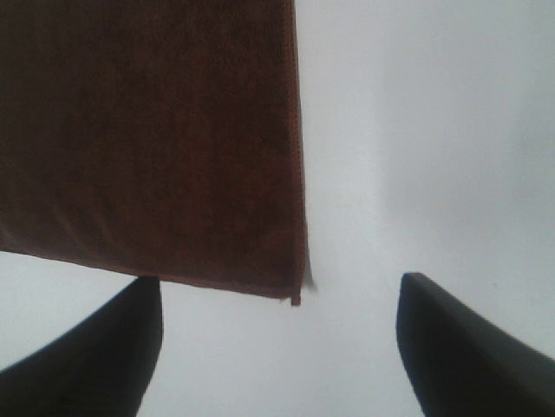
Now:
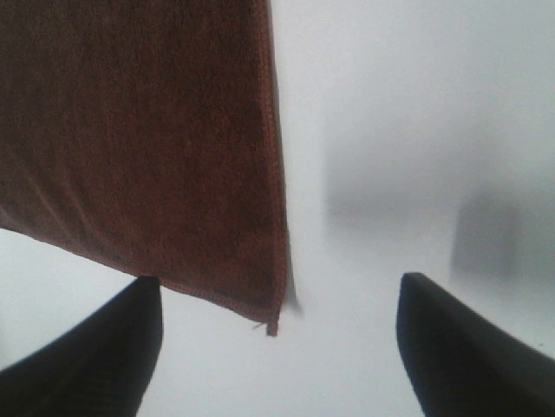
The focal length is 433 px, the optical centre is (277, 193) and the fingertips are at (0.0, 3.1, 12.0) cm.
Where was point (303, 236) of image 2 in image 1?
[319, 226]
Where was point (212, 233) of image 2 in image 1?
[238, 231]
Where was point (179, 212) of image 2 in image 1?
[208, 216]
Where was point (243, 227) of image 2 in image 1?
[267, 223]
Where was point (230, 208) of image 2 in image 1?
[256, 209]
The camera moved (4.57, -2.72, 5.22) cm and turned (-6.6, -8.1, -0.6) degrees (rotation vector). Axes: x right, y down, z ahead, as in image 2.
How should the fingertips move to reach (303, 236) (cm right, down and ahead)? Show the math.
In image 1: (319, 226)
Lens distortion: small
With the camera's turn undone = (319, 226) rotated by (6.6, 8.1, 0.6) degrees = (382, 177)
Parallax in x = 382 - 303 = 79 px
Pixels from centre = 382 - 277 = 105 px
Depth = (focal length * move right - pixels from centre * move ahead) / parallax = (433 * 4.57 - 105 * 5.22) / 79 = (1978.81 - 548.1) / 79 = 1430.71 / 79 = 18.1 cm
Right of the camera = (x - centre x) * depth / focal length = (303 - 277) * 18.1 / 433 = 1.1 cm
Down from the camera = (y - centre y) * depth / focal length = (236 - 193) * 18.1 / 433 = 1.8 cm
Offset = (right, down, depth) - fingertips = (1.1, 1.8, 18.1) - (0.0, 3.1, 12.0) = (1.1, -1.3, 6.1) cm
Would closing now pinch that exact spot? no
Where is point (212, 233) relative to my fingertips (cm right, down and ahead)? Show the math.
In image 1: (238, 231)
Lens distortion: small
With the camera's turn undone = (238, 231) rotated by (6.6, 8.1, 0.6) degrees = (299, 181)
Parallax in x = 299 - 212 = 87 px
Pixels from centre = 299 - 277 = 22 px
Depth = (focal length * move right - pixels from centre * move ahead) / parallax = (433 * 4.57 - 22 * 5.22) / 87 = (1978.81 - 114.84) / 87 = 1863.97 / 87 = 21.4 cm
Right of the camera = (x - centre x) * depth / focal length = (212 - 277) * 21.4 / 433 = -3.2 cm
Down from the camera = (y - centre y) * depth / focal length = (233 - 193) * 21.4 / 433 = 2.0 cm
Offset = (right, down, depth) - fingertips = (-3.2, 2.0, 21.4) - (0.0, 3.1, 12.0) = (-3.2, -1.1, 9.4) cm
Would closing now pinch that exact spot? no
